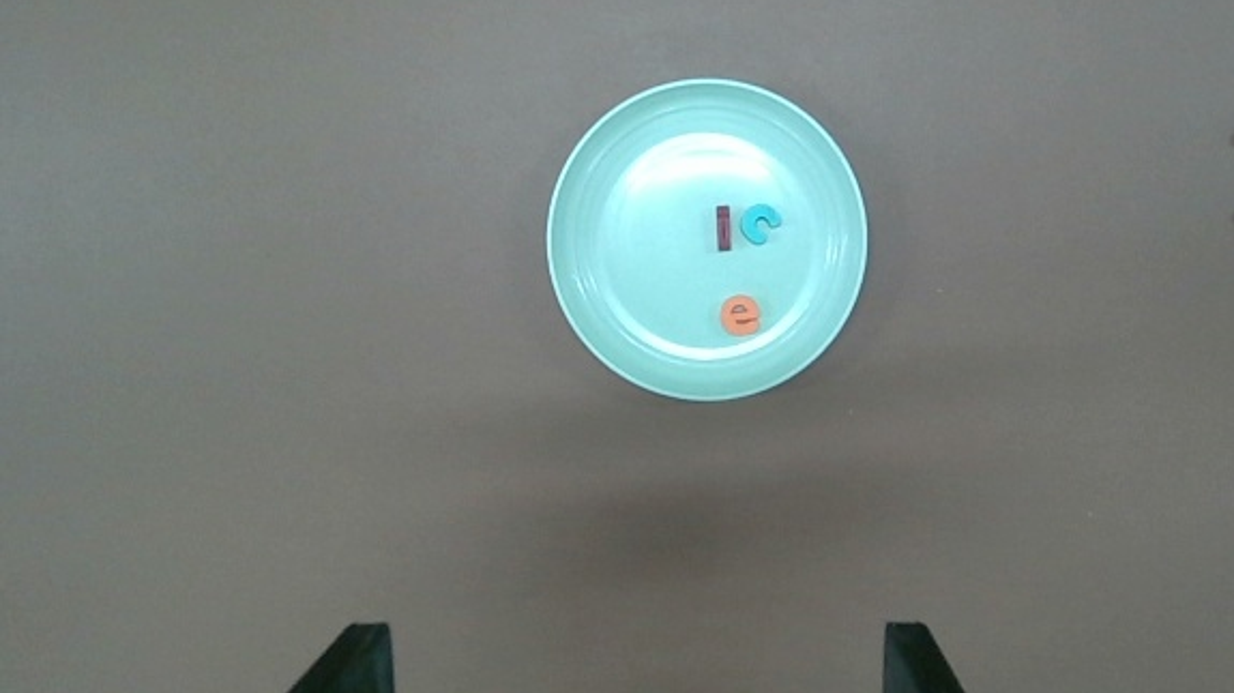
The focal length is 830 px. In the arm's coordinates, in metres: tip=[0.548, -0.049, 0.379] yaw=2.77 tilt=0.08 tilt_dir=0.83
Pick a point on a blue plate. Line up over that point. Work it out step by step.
Blue plate: at (651, 258)
Where the gripper would land: (694, 330)
Offset right in the image ≈ -0.027 m
Offset up in the image ≈ 0.046 m
Image right, in the arm's axes = (cos(yaw), sin(yaw)) = (cos(2.77), sin(2.77)) = (-0.932, 0.363)
Image up, in the arm's axes = (-sin(yaw), cos(yaw)) = (-0.363, -0.932)
Move = offset right × image right + offset up × image up = -0.027 × (-0.932, 0.363) + 0.046 × (-0.363, -0.932) = (0.008, -0.053) m
Target = tip + move = (0.548, -0.049) + (0.008, -0.053) = (0.556, -0.102) m
Distance to move = √(0.008² + (-0.053)²) = 0.054 m
Lined up before the move (within 0.02 m)? 0.054 ≥ 0.02, so no
